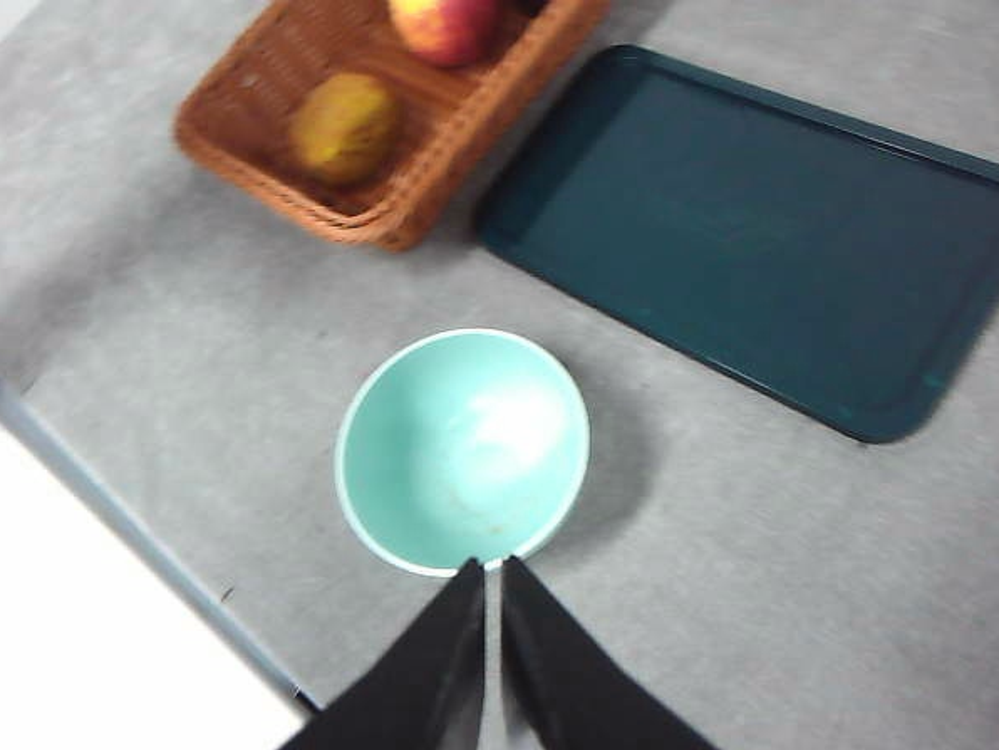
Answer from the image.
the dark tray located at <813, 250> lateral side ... Right.
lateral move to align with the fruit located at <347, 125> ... Left 3 inches.
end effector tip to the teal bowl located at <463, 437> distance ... 11 inches.
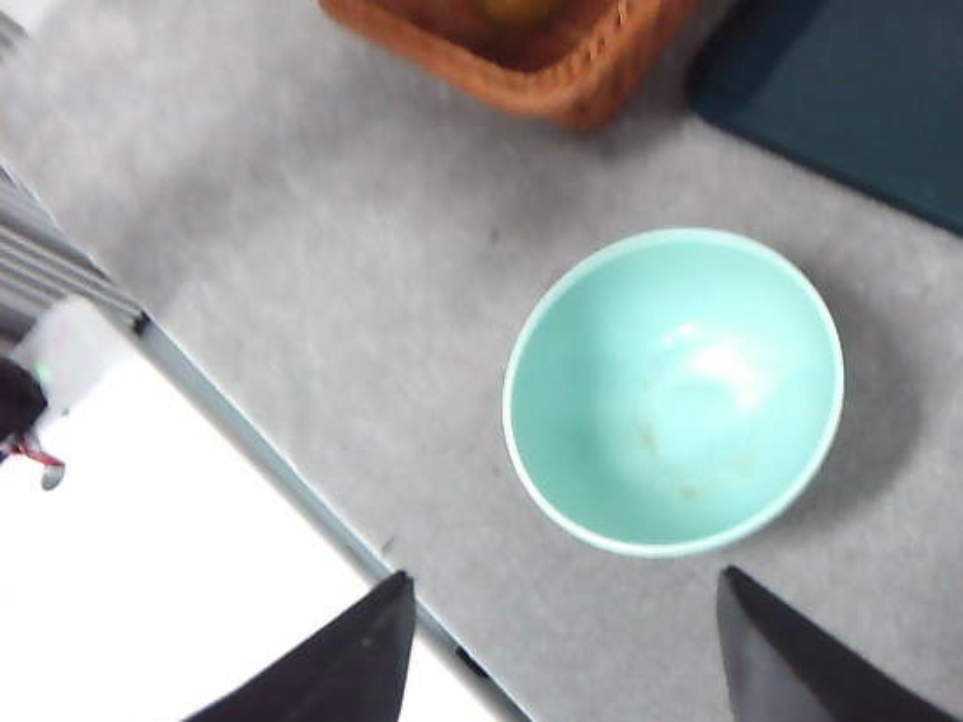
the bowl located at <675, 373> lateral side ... Right.
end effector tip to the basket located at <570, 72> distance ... 10 inches.
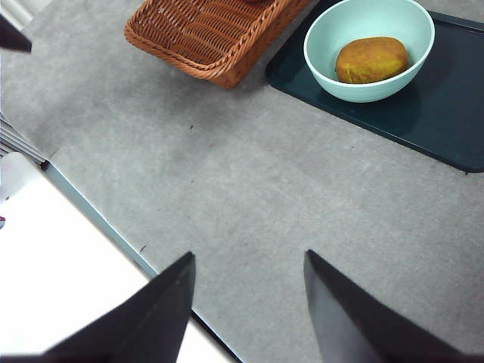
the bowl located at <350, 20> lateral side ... Right.
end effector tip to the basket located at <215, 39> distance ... 16 inches.
